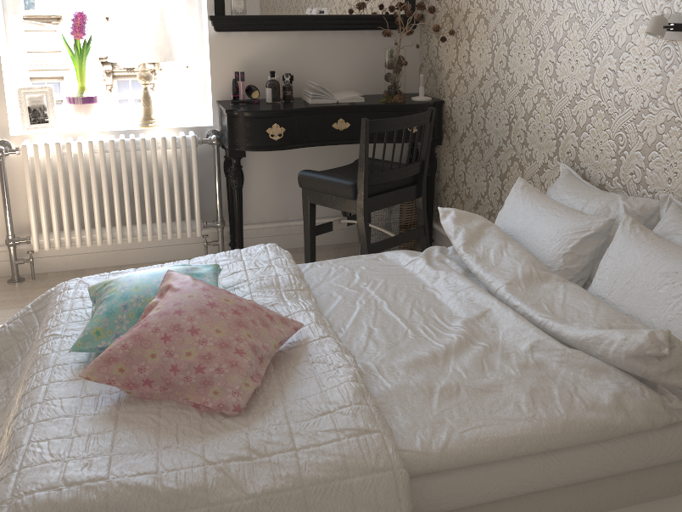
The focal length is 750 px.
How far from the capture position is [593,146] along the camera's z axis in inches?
101

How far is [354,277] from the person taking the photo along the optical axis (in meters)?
2.32

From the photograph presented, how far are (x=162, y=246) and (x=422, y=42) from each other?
68.6 inches

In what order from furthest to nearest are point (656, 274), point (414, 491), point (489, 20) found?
point (489, 20) > point (656, 274) > point (414, 491)

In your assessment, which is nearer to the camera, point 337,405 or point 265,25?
point 337,405

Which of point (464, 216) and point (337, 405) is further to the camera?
point (464, 216)

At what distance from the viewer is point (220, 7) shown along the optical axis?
3.62 m

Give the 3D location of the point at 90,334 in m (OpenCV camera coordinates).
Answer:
(-0.57, 0.18, 1.76)

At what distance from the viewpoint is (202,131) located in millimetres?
3799

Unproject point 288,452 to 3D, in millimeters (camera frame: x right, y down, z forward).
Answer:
(-93, 353, 1388)

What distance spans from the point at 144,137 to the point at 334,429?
8.30 ft

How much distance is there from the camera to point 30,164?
3.51 meters

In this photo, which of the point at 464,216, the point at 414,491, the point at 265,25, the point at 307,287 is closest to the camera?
the point at 414,491

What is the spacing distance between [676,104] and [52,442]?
185 cm

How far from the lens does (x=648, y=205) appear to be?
2201 millimetres

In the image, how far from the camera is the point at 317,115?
355 cm

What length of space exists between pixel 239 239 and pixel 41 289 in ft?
3.11

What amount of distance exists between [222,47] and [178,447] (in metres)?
2.68

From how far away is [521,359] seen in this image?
1.77m

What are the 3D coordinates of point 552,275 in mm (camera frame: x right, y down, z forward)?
(593, 54, 2091)

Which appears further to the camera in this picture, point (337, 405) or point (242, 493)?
point (337, 405)

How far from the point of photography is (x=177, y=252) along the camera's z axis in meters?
3.95

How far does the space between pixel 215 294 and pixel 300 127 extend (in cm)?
195
